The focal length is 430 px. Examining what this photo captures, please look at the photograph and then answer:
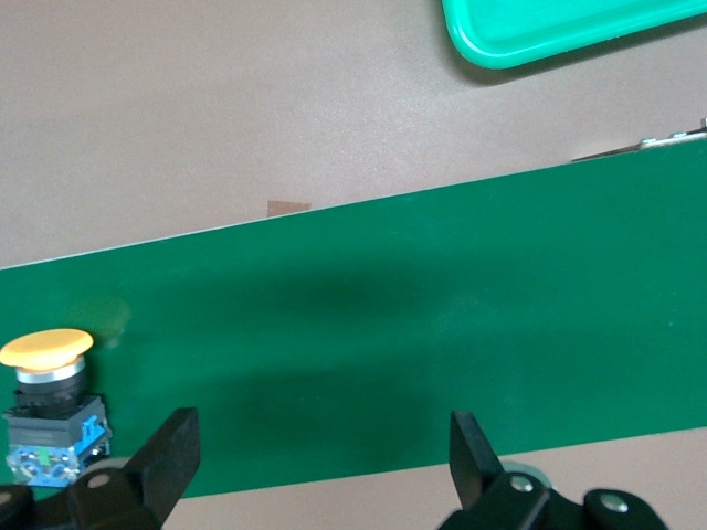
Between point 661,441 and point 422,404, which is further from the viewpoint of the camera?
point 661,441

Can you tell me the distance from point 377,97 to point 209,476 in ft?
0.822

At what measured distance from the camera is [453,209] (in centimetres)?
21.4

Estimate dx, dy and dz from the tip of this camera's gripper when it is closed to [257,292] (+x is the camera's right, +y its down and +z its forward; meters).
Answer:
(-0.041, -0.046, 0.061)

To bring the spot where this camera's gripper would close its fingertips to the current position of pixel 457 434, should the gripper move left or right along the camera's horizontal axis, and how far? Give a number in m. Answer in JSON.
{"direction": "right", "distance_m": 0.043}

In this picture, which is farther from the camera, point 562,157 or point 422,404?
point 562,157

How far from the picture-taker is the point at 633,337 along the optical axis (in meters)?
0.219

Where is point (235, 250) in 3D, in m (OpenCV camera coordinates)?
(-0.063, -0.009, 0.222)

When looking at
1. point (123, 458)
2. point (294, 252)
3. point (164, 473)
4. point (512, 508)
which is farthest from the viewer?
point (123, 458)

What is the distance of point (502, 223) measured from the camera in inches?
8.41

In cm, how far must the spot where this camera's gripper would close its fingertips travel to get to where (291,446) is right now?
8.7

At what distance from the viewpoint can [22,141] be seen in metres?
0.292

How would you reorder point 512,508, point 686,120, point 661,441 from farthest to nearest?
1. point 661,441
2. point 686,120
3. point 512,508

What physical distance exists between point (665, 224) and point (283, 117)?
0.227m

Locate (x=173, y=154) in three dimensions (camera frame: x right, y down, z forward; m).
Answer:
(-0.123, -0.076, 0.287)

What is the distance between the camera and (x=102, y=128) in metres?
0.287

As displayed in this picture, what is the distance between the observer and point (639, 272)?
0.702 feet

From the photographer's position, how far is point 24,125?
290mm

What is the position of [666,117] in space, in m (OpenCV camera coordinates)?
(0.196, -0.094, 0.267)

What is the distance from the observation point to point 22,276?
0.229m

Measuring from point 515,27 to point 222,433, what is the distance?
0.980ft

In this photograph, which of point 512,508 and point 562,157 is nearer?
point 512,508

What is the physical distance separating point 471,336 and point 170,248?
164 mm

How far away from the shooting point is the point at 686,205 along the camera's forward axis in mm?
208

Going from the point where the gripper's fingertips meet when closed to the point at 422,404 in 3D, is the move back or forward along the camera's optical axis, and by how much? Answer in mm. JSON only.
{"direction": "forward", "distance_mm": 65}

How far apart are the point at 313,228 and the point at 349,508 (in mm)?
228

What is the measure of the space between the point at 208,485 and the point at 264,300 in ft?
0.374
